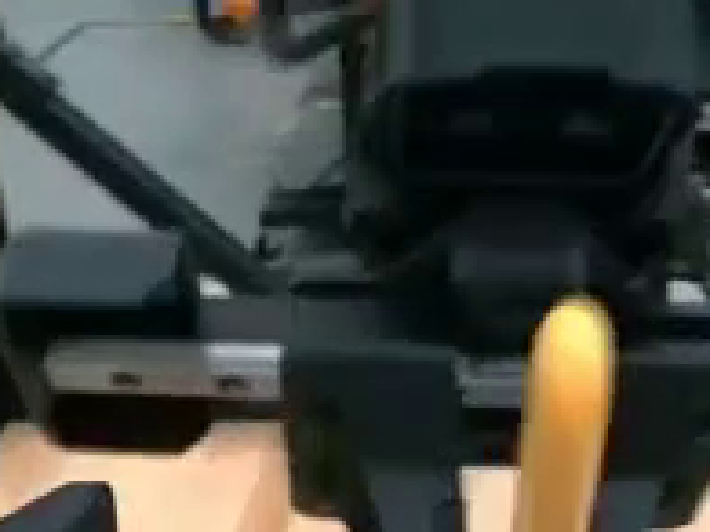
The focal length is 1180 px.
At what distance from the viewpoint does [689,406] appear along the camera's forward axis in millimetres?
191

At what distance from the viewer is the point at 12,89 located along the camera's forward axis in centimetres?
60.3

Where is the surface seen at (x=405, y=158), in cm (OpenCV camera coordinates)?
(0.8, -1.7, 19.4)

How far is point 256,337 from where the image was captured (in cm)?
21.7

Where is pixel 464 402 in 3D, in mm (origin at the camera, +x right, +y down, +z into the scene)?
(18, 23, 197)

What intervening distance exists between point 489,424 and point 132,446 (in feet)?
0.24

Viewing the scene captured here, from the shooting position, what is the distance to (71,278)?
0.20 m

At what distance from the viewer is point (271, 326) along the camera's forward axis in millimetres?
218

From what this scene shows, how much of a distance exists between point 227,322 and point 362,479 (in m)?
0.04

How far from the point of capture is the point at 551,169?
19.3cm

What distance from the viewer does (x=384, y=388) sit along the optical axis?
0.19 meters

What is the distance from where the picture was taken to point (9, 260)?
20.5cm

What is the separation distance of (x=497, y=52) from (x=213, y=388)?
9.0 cm

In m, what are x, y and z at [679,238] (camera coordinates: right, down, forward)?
(0.058, -0.005, 0.208)

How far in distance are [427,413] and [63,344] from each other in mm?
68

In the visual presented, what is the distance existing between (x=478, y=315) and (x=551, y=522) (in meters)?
0.06

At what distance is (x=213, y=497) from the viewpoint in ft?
1.98

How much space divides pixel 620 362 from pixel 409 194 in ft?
0.15
